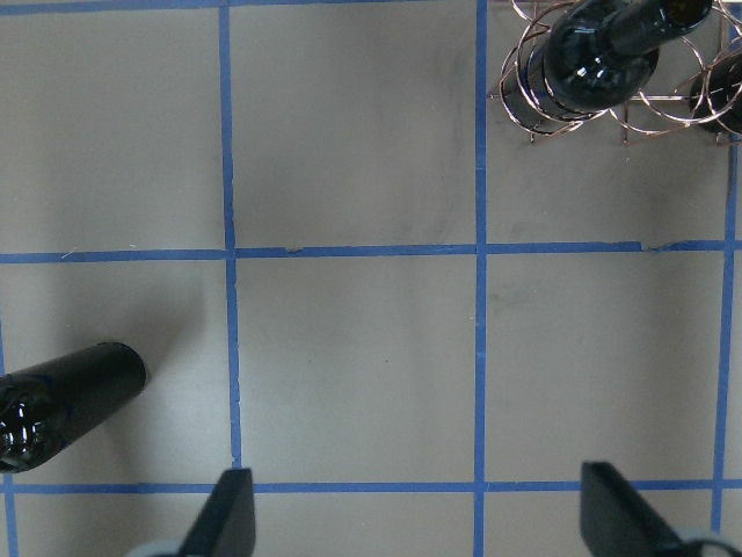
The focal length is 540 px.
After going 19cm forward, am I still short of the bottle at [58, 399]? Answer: yes
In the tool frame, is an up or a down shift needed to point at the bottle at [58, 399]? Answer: down
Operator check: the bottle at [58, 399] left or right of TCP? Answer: left
